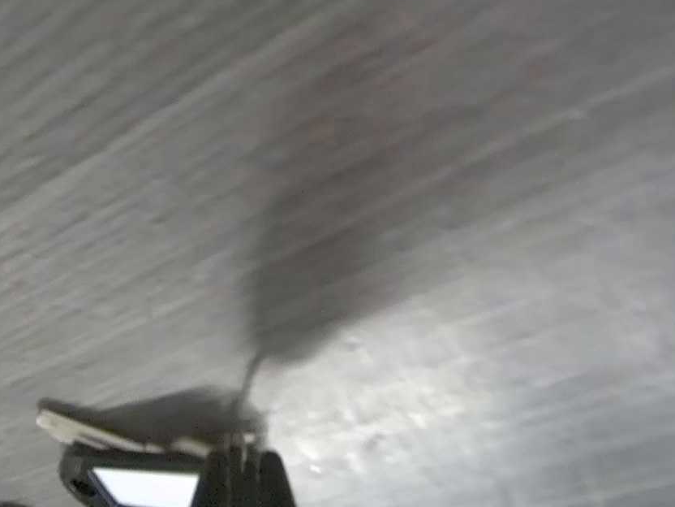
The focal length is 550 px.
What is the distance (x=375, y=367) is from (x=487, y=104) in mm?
50

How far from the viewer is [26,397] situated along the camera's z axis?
127mm

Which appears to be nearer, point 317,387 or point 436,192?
point 436,192

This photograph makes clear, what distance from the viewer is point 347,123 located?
0.09 metres

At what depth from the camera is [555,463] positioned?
0.11m

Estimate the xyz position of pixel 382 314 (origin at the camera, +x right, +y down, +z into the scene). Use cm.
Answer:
(0.7, 1.0, 10.4)

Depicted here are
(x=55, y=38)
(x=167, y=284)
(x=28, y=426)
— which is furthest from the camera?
(x=28, y=426)

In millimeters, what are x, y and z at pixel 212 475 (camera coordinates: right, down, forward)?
(-21, 33, 93)

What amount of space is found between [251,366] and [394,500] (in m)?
0.04

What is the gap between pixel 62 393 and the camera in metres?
0.12

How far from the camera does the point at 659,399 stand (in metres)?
0.10

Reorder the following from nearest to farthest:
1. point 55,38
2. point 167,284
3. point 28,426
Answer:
point 55,38 < point 167,284 < point 28,426

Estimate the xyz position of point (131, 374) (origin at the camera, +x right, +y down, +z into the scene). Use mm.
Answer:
(-46, 24, 119)

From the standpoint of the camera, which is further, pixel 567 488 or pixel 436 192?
pixel 567 488

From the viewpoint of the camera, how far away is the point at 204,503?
87 mm

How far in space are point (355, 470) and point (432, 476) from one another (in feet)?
0.05

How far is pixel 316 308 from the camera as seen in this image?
0.10 meters

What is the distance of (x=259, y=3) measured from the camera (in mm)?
81

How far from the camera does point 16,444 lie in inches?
5.31

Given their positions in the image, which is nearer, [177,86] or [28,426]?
[177,86]

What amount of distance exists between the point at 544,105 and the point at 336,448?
0.244 ft
